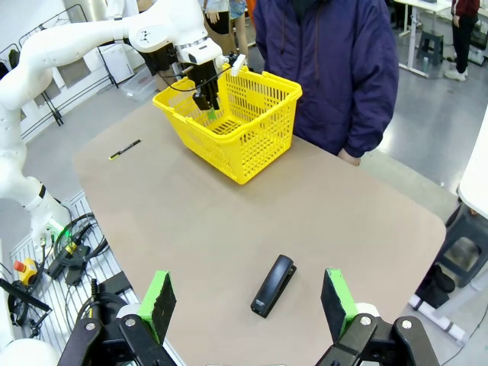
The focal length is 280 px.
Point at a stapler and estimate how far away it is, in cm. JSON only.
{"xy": [274, 286], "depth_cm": 46.9}
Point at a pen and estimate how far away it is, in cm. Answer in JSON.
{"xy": [123, 149], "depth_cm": 93.1}
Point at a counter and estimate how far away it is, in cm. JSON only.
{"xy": [229, 237], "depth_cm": 61.0}
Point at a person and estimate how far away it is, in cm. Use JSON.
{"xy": [328, 69], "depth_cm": 61.0}
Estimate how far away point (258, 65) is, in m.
3.130
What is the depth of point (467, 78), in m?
2.453
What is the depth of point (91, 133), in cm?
295.5
